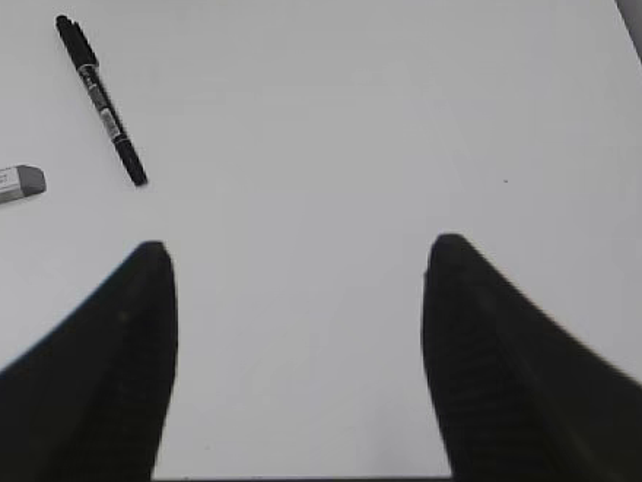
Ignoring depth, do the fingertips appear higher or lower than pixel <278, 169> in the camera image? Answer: Lower
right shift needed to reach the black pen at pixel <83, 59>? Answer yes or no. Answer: No
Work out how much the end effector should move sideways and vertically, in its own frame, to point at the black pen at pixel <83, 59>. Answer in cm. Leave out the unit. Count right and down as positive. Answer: -12.9, 6.3
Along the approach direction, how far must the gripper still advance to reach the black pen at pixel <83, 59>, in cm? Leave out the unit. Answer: 32.5
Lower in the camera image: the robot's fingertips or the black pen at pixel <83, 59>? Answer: The robot's fingertips
